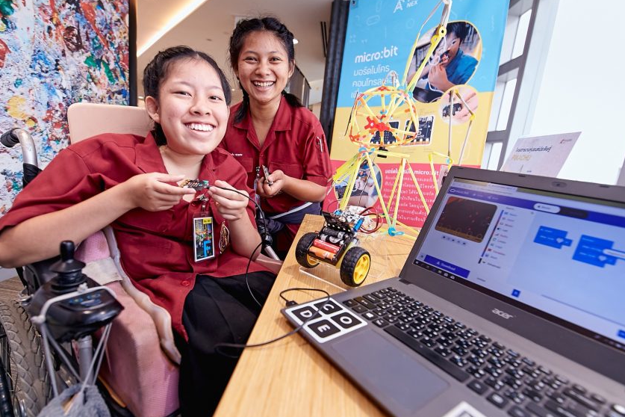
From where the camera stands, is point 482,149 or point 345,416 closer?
point 345,416

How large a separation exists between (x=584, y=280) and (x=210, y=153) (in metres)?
0.93

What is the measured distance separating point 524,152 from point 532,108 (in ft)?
6.06

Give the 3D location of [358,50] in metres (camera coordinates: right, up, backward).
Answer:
(0.43, 1.48, -2.88)

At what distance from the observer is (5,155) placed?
5.76 feet

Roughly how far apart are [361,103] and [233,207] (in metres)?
0.66

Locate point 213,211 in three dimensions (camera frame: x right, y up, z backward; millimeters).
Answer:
(-294, -12, -879)

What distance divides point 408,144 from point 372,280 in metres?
0.63

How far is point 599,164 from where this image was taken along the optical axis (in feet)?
5.64

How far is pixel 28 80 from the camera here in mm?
1812

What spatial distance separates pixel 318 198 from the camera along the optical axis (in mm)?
1434

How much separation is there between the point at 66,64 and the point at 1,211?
1.05 meters

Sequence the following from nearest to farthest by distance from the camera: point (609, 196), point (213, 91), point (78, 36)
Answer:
1. point (609, 196)
2. point (213, 91)
3. point (78, 36)

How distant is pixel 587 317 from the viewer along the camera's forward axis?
42cm

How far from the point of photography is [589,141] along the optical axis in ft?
5.82

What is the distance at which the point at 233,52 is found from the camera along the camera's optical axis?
1.39 metres

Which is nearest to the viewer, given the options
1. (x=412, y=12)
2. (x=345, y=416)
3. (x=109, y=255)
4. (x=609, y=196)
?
(x=345, y=416)

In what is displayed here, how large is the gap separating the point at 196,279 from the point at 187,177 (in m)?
0.31

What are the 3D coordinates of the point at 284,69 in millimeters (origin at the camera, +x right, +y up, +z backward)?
(-125, 600, -1323)

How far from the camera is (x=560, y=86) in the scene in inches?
81.2

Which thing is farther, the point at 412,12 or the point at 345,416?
the point at 412,12

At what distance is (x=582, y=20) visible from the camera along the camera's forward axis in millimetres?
1960

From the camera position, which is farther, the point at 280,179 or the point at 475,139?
the point at 475,139
